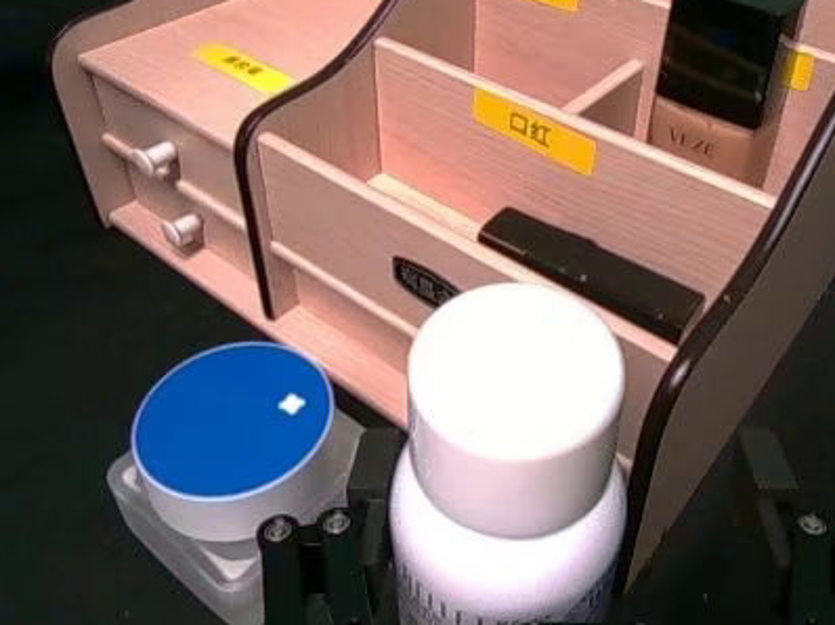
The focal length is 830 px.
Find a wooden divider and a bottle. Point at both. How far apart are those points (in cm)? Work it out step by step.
Wooden divider: pixel (657, 210), depth ≈ 25.8 cm
Bottle: pixel (733, 28), depth ≈ 25.0 cm
Gap in the image plane ≈ 6.0 cm
Depth gap = 25.8 − 25.0 = 0.8 cm
Total distance = √(gap in the image plane² + depth gap²) = √(6.0² + 0.8²) = 6.1 cm
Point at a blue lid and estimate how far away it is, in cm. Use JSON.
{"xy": [238, 416], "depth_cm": 22.6}
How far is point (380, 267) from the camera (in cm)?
26.6
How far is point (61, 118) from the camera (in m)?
0.337
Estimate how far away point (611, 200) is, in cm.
26.8
